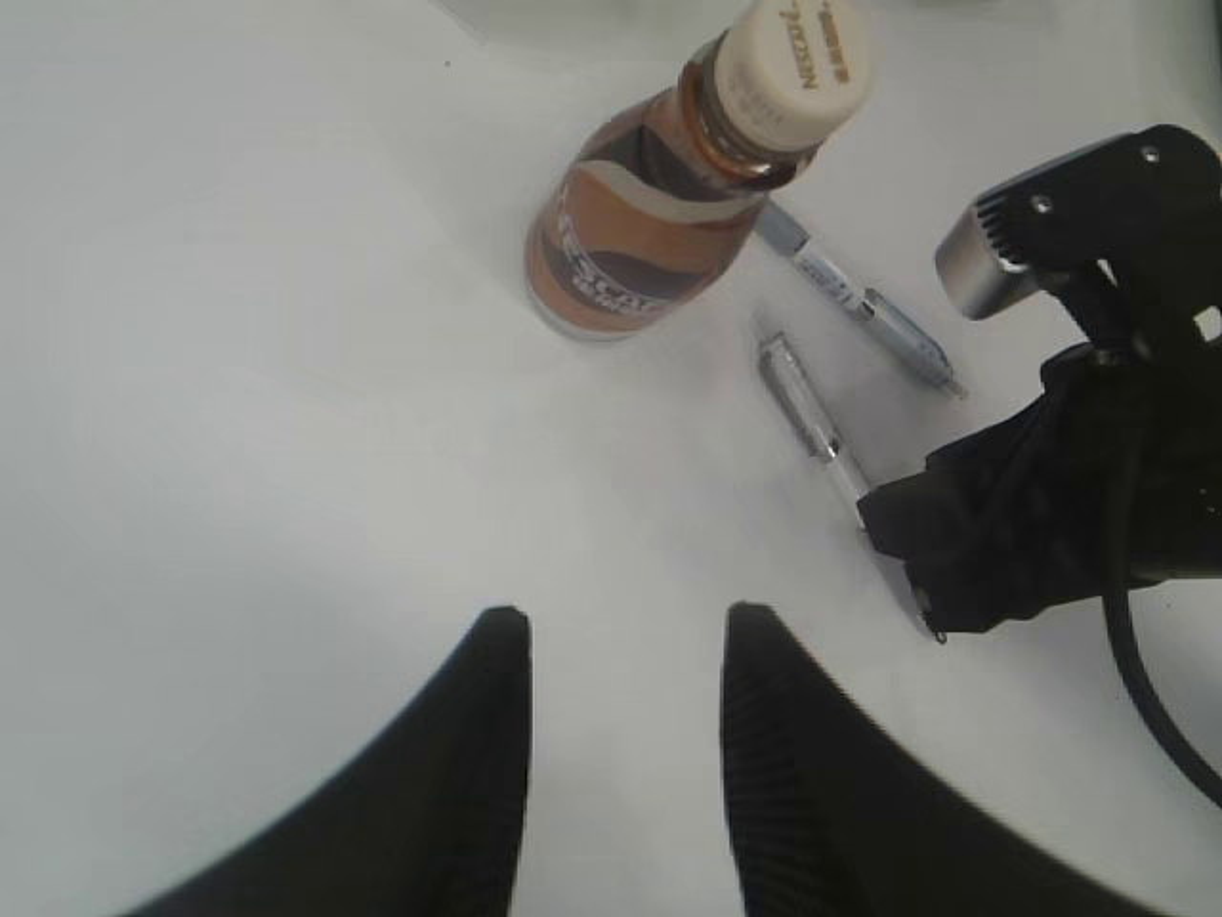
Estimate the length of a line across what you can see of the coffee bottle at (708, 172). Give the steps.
Real span ≈ 4.3 cm
Endpoints: (640, 105), (755, 219)
Span in pixels = √((755 − 640)² + (219 − 105)²) = 162 px
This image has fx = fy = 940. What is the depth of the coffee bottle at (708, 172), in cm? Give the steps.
Distance = focal length × real span ÷ span in pixels = 940 × 4.3 ÷ 162 = 25.0 cm
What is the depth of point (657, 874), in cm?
33.3
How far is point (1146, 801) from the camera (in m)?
0.403
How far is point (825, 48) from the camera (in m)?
0.200
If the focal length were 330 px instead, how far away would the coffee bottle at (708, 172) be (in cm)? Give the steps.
Distance = focal length × real span ÷ span in pixels = 330 × 4.3 ÷ 162 = 8.8 cm
